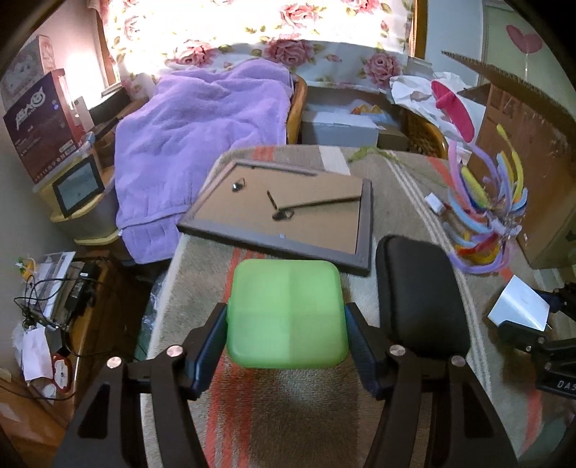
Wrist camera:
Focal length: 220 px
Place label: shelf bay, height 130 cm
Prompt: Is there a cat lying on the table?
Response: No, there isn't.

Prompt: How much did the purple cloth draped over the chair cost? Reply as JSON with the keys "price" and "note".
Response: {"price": null, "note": "The photo doesn't show what the cloth cost, so I can't tell."}

Prompt: Which lies at a shorter distance from the camera: the point at (299, 209) or the green box seen at (286, 311)?
Response: The green box seen at (286, 311).

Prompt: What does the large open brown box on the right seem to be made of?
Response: Cardboard

Prompt: Of the point at (233, 407) and the point at (192, 310), which has the smaller depth?
Response: The point at (233, 407).

Prompt: Which is the more distant of the spot seen at (288, 407) and the point at (383, 179)?
Response: The point at (383, 179).

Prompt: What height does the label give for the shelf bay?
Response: 130 cm

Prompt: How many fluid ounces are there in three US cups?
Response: Three US cups hold 24 US fluid ounces.

Prompt: How far does the point at (192, 310) sit from the point at (175, 164)?
Response: 47.4 cm.

